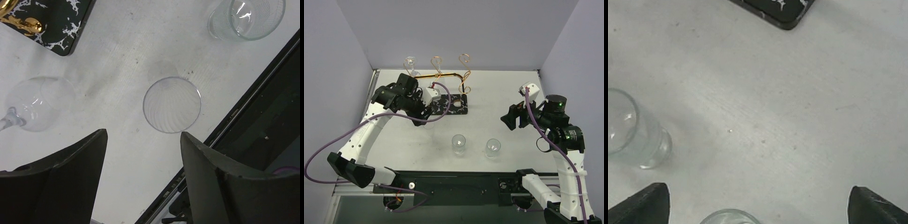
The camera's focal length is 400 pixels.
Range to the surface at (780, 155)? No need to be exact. 46 centimetres
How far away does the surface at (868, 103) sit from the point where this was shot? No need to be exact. 47 centimetres
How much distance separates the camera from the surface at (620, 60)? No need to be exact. 53 centimetres
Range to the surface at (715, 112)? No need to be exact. 49 centimetres
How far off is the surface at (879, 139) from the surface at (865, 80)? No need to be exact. 7 centimetres
